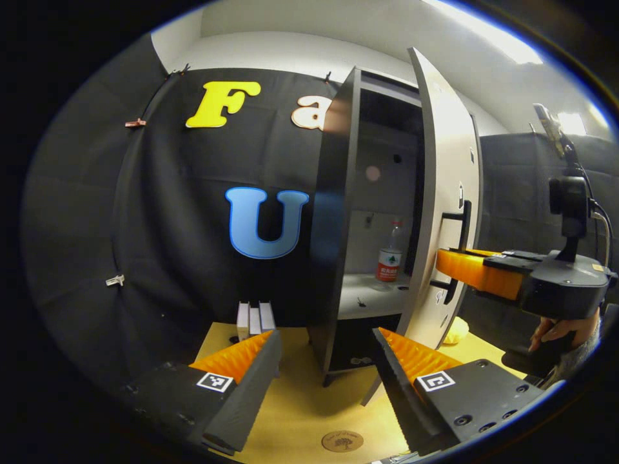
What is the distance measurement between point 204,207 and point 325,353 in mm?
675

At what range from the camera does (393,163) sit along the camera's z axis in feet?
2.204

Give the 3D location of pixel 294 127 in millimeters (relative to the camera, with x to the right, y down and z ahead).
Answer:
(-68, -495, 763)

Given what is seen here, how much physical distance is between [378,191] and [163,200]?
31.75 inches

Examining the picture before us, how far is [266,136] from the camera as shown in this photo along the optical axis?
73.5 centimetres

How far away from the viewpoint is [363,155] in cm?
64.4

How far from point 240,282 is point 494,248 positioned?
1.583 metres

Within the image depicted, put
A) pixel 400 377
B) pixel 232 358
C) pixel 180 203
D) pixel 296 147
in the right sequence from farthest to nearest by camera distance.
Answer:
pixel 296 147 > pixel 180 203 > pixel 232 358 > pixel 400 377

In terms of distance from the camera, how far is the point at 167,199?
650 mm

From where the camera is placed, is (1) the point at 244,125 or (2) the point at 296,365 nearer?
(2) the point at 296,365

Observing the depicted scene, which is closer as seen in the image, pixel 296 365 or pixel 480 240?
pixel 296 365

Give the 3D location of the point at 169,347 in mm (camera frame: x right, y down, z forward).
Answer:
(-720, 647, 696)

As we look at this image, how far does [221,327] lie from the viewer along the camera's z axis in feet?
2.378

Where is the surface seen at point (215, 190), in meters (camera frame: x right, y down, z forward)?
(-0.356, -0.176, 0.704)

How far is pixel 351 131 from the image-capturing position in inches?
13.15

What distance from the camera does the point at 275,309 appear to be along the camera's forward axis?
82.0cm

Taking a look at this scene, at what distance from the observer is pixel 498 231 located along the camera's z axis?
97.5 cm

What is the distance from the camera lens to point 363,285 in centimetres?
58.8

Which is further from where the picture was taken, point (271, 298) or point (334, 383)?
point (271, 298)

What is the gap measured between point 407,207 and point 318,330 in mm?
573

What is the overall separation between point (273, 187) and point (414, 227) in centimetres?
56.2

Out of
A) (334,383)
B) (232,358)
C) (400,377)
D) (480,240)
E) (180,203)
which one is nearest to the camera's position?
(400,377)

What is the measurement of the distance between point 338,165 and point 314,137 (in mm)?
498
